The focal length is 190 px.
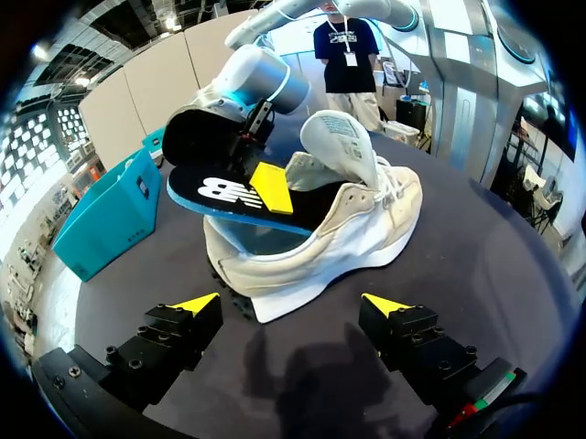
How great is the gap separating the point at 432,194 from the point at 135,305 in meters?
0.537

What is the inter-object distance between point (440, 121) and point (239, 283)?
2.779 feet

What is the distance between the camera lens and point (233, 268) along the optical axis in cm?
14.8

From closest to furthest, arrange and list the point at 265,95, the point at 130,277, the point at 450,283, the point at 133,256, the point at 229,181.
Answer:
the point at 229,181 → the point at 450,283 → the point at 265,95 → the point at 130,277 → the point at 133,256

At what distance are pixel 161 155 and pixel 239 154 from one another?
86.4 centimetres

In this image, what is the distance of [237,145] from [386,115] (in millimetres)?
2897

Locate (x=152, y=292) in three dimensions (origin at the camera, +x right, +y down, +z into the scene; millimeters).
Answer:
(-218, 107, 232)

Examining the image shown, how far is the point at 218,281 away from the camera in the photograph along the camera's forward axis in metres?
0.225

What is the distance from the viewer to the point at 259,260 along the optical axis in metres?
0.145

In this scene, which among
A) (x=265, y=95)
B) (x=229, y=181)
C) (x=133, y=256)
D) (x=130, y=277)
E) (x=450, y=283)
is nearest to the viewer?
(x=229, y=181)

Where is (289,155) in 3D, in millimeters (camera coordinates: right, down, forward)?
(-4, -166, 453)

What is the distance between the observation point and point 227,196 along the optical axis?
0.406ft

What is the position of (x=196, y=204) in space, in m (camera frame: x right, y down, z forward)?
(-0.054, -0.011, 0.101)

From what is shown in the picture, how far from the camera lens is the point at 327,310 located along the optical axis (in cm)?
18.5

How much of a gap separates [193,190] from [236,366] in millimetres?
172

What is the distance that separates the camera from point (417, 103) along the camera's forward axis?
167.1 cm

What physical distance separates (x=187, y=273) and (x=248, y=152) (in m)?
0.195

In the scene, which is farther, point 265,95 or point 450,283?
point 265,95

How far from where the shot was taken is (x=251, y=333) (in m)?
0.179

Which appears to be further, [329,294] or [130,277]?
[130,277]

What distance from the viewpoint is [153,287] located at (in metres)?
0.239

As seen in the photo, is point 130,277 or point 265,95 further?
point 130,277

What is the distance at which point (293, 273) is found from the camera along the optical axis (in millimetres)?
158
